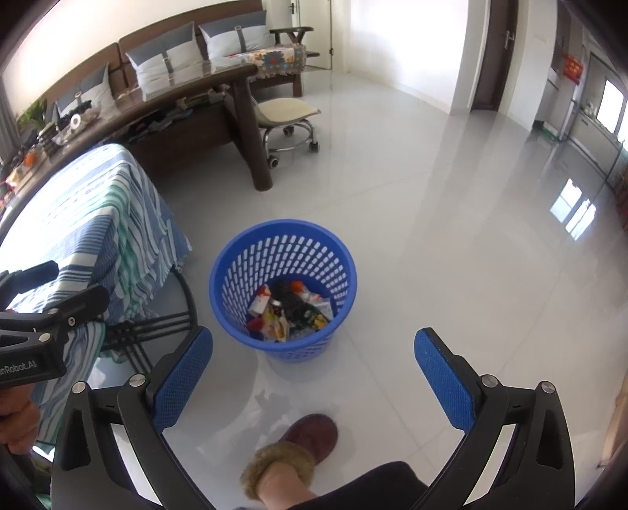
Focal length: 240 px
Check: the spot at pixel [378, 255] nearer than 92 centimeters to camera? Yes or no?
Yes.

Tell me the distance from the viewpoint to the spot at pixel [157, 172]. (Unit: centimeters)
85.4

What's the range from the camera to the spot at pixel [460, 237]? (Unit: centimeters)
77.4

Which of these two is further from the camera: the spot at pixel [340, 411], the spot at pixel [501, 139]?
spot at pixel [501, 139]

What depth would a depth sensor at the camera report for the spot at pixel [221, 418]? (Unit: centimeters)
47.7

